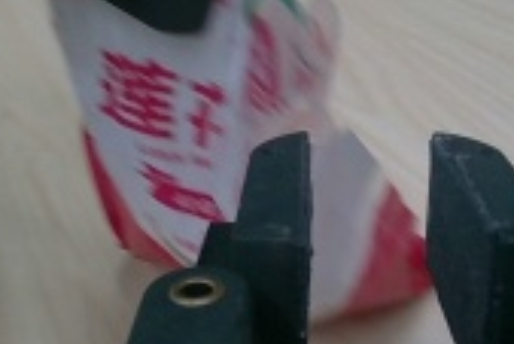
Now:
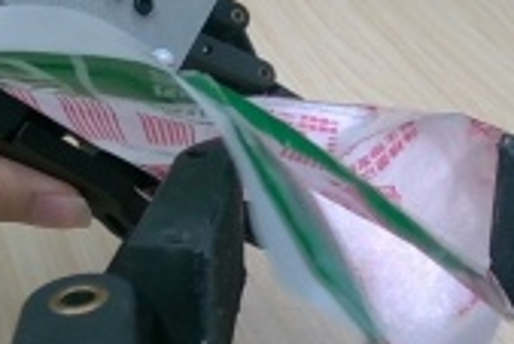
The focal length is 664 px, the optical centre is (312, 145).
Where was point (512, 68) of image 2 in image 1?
out of view
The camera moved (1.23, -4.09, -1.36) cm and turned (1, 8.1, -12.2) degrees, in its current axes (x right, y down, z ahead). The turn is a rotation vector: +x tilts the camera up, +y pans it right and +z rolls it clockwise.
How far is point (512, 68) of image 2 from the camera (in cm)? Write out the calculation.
Same point in image 1: out of view, so can't triangulate
Depth ~ 50.4 cm
